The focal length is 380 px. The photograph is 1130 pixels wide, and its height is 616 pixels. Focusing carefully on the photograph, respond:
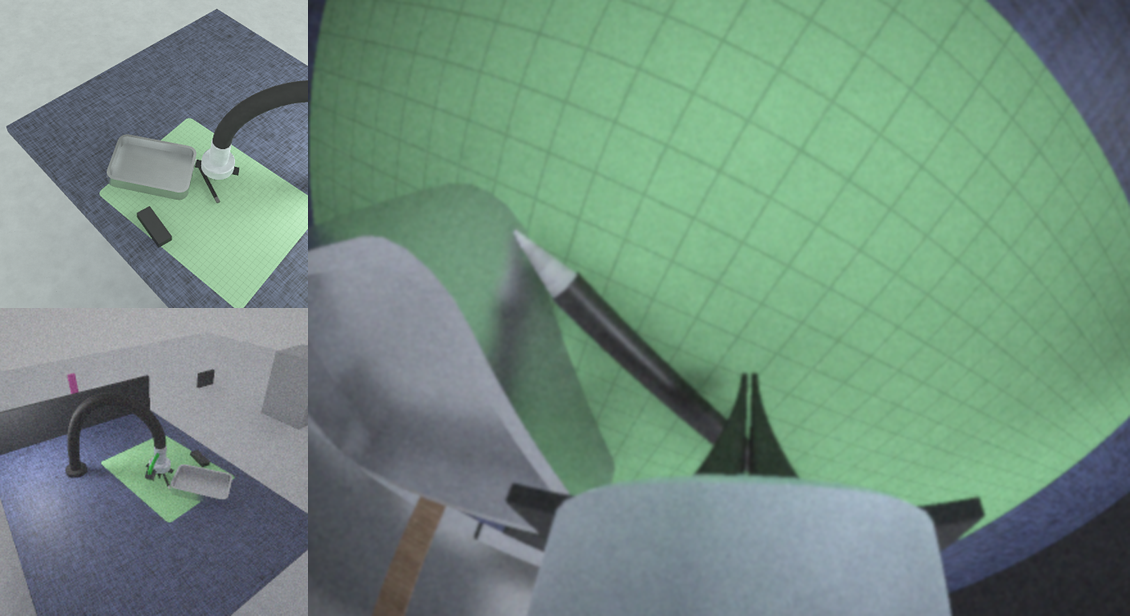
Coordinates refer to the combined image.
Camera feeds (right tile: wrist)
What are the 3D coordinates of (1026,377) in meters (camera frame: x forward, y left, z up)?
(0.117, -0.126, -0.028)

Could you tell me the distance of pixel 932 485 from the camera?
165 mm

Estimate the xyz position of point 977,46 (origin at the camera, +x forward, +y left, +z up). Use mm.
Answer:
(59, -60, 62)

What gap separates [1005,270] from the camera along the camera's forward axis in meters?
0.092

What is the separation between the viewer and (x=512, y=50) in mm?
67

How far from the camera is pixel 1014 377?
0.117m

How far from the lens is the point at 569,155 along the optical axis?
83 millimetres

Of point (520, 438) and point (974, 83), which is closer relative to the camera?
point (974, 83)

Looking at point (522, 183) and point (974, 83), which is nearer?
point (974, 83)

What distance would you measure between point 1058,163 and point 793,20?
0.083m

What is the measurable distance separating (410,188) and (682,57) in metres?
0.093

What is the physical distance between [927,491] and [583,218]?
0.684ft

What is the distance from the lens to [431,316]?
11.3 centimetres

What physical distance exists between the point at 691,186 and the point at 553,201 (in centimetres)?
3.7

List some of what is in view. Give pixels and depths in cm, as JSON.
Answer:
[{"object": "pen", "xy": [625, 344], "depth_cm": 10.5}, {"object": "tray", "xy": [413, 364], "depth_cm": 13.1}]

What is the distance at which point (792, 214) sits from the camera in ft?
0.293

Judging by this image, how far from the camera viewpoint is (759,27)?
64mm
